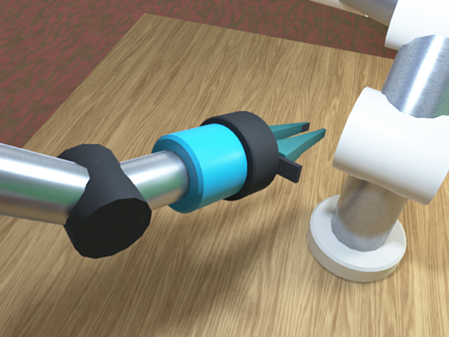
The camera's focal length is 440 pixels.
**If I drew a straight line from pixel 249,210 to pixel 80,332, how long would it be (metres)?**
0.299

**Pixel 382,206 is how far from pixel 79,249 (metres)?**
0.384

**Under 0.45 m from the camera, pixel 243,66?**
no

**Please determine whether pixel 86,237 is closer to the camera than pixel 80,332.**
yes

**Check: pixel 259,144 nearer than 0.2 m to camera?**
no

